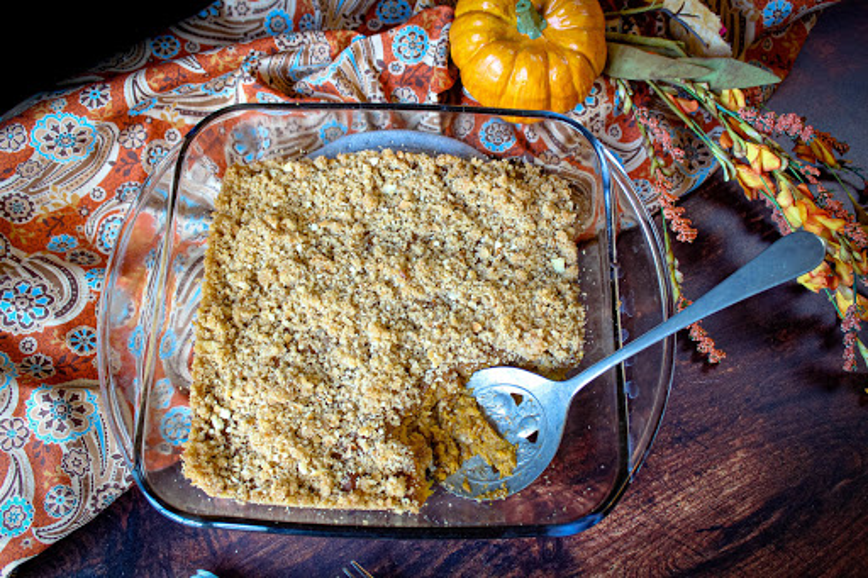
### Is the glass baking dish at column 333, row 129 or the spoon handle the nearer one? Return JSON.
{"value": "spoon handle"}

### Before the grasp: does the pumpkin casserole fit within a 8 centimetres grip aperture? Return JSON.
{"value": false}

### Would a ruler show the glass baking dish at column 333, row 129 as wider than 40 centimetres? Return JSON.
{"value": false}

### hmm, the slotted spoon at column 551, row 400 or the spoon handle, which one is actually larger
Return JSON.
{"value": "slotted spoon"}

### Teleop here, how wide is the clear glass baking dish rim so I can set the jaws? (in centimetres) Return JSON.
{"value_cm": 27.5}

